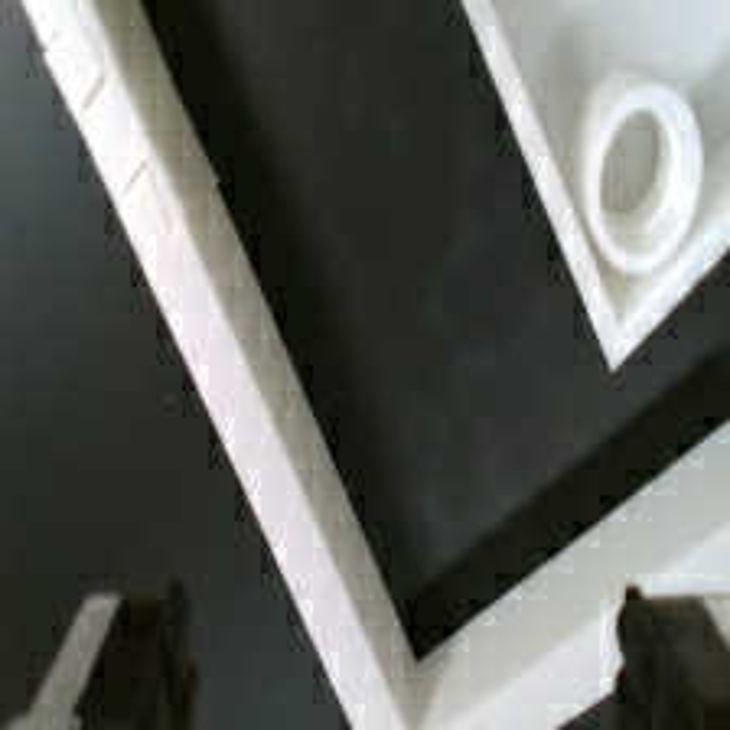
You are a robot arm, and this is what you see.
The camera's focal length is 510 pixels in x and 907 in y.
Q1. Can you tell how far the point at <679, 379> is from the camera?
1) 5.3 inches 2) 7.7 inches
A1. 2

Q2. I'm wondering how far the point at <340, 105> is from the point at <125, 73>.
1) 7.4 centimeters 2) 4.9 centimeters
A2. 1

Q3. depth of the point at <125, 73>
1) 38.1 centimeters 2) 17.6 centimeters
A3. 2

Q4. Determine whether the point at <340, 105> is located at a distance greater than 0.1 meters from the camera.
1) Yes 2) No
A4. 1

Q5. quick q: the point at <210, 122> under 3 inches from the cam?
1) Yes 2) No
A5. 2

